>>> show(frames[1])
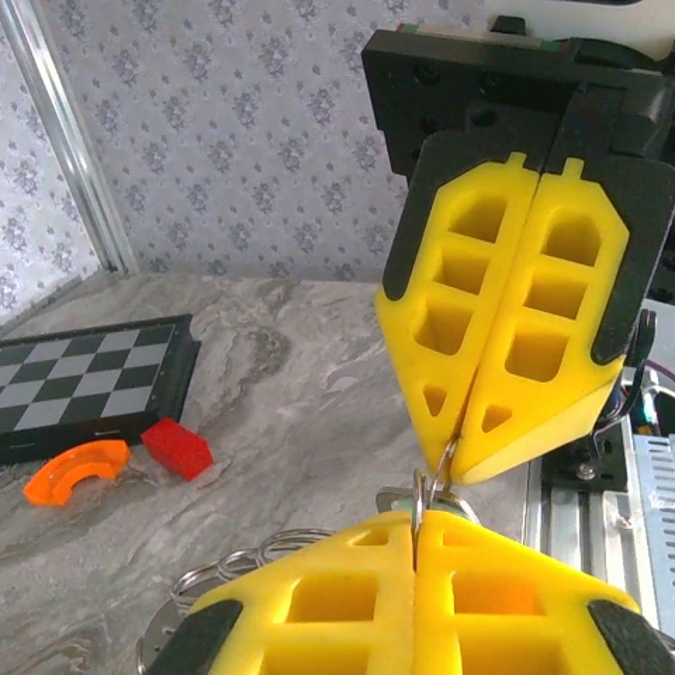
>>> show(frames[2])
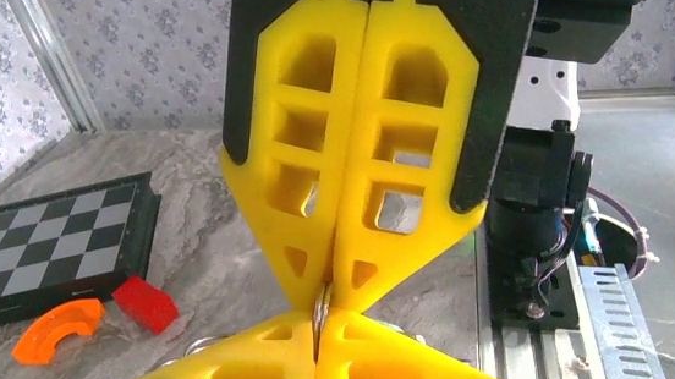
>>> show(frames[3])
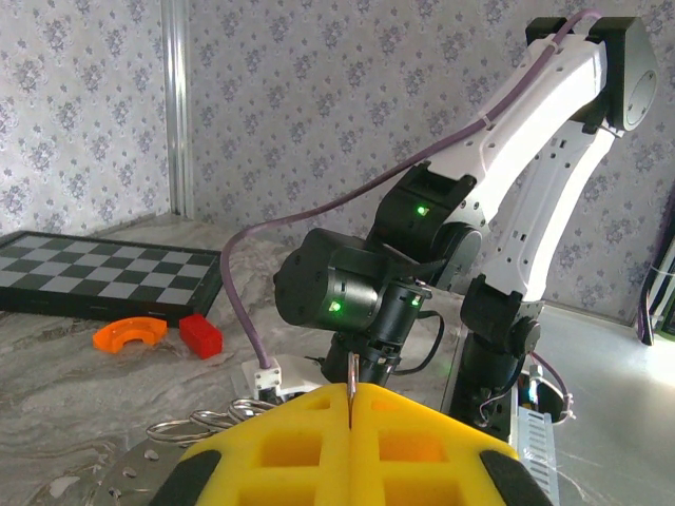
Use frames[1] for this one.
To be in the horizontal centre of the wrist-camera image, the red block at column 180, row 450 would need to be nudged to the right.
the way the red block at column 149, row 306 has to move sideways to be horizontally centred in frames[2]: right.
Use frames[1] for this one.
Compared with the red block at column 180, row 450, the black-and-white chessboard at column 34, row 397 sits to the left in the photo.
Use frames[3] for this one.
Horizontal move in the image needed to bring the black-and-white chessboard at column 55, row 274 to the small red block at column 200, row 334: right.
